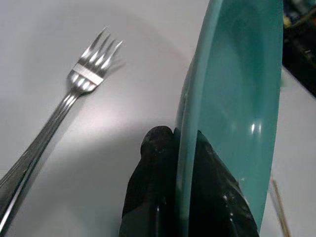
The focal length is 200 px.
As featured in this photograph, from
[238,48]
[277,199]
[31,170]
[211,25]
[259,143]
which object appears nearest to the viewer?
[211,25]

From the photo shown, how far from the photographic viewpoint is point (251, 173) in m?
0.205

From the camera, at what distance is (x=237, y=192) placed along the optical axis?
61 mm

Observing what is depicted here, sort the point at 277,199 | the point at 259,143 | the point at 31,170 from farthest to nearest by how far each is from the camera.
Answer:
the point at 277,199, the point at 259,143, the point at 31,170

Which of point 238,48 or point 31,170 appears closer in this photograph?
point 31,170

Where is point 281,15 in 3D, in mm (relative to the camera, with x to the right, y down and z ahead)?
(94, -79, 152)

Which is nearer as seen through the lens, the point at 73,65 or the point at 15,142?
the point at 15,142

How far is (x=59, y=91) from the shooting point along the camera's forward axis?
0.160 m

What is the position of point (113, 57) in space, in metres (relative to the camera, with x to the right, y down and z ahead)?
(-0.048, -0.065, 0.211)

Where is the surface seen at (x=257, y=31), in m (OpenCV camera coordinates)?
(0.081, -0.071, 0.161)

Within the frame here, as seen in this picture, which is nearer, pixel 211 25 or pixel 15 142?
pixel 211 25

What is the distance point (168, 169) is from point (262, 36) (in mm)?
158

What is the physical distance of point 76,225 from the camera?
128 mm

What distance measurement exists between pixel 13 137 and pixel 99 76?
8.9cm

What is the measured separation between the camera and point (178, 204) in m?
0.060

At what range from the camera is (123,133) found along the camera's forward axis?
0.183 meters

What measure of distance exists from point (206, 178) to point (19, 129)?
0.126 m

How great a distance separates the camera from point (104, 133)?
0.557 feet

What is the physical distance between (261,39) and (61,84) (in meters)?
0.172

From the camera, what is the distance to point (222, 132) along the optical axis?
0.547 feet

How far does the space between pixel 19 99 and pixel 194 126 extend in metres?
0.134

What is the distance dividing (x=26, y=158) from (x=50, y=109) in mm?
40

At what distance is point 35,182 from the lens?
0.124 metres
